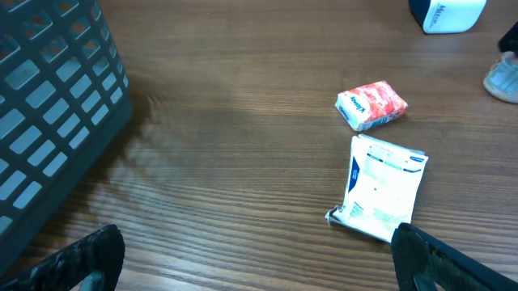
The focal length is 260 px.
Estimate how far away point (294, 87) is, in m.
0.393
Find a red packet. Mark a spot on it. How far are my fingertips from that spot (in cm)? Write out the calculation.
Where the fingertips would meet: pixel (257, 239), depth: about 9.5 cm
Red packet: pixel (371, 105), depth: about 32.6 cm
Ahead = object depth - fingertip depth = 32.6 - 9.5 = 23.1 cm
Right of the fingertips: about 14.1 cm
Down from the fingertips: about -8.4 cm
Straight-line distance = sqrt(ahead^2 + right^2 + down^2) = sqrt(23.1^2 + 14.1^2 + (-8.4)^2) = 28.3 cm
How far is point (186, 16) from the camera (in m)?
0.527
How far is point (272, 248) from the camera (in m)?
0.261
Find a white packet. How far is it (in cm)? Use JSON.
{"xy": [379, 187], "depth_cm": 27.1}
